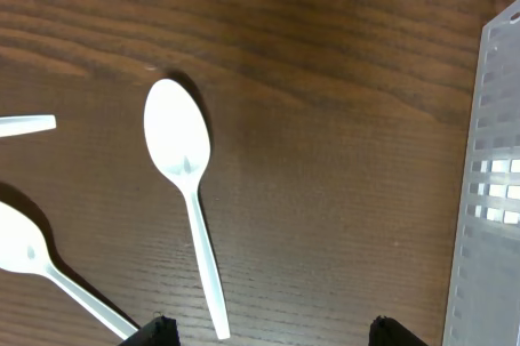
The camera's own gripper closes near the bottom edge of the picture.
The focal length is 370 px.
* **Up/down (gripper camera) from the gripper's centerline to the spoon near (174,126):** up
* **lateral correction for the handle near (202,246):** left
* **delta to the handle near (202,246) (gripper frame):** 4.4cm left, 5.8cm down, 13.5cm forward
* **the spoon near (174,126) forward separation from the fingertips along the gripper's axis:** 15.4cm
